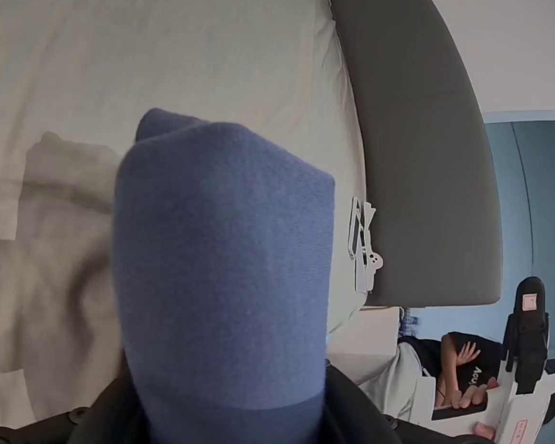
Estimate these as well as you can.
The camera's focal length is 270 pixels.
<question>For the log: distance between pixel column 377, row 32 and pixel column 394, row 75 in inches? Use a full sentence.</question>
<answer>The Euclidean distance from pixel column 377, row 32 to pixel column 394, row 75 measures 9.9 in.</answer>
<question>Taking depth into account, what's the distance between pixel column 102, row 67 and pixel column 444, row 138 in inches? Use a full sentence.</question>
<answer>The vector from pixel column 102, row 67 to pixel column 444, row 138 has a length of 40.8 in.</answer>
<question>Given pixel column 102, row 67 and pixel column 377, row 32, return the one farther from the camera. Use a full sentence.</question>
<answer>Between pixel column 102, row 67 and pixel column 377, row 32, the object deeper in the scene is pixel column 377, row 32.</answer>
